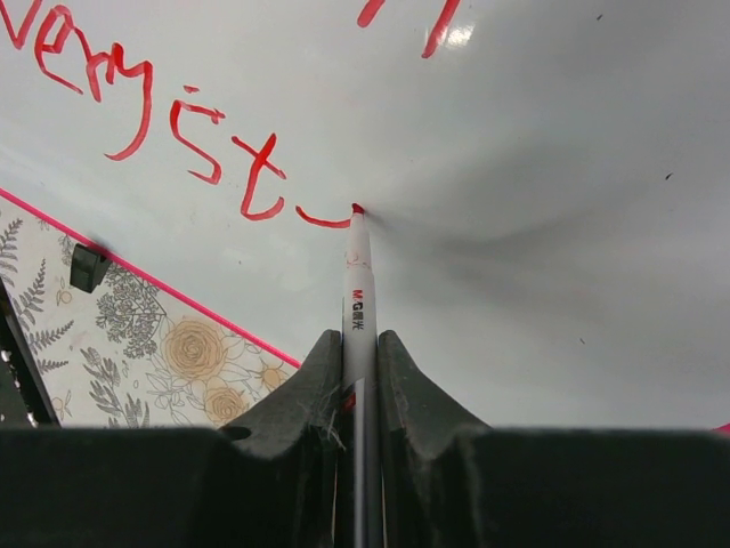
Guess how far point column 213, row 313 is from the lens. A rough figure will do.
about 27 cm

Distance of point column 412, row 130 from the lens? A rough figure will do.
about 15 cm

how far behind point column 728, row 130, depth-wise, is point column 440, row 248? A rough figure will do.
about 6 cm

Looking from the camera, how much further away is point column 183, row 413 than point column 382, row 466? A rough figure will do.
about 22 cm

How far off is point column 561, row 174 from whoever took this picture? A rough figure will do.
about 14 cm

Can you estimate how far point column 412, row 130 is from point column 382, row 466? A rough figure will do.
about 10 cm

